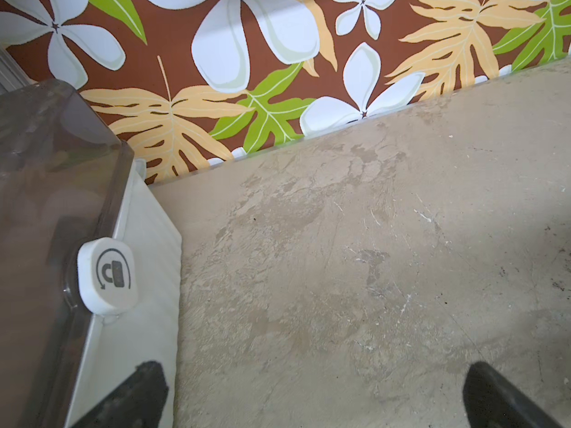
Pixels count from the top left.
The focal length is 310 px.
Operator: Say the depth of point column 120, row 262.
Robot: 244 millimetres
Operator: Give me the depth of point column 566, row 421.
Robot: 210 millimetres
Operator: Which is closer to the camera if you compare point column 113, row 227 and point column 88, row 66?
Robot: point column 113, row 227
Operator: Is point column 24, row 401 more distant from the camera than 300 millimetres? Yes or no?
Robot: no
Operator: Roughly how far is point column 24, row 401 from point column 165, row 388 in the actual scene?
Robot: 119 millimetres
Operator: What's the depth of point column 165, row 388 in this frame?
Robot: 104 millimetres
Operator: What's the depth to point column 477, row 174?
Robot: 371 millimetres
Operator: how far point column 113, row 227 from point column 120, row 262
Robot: 39 millimetres
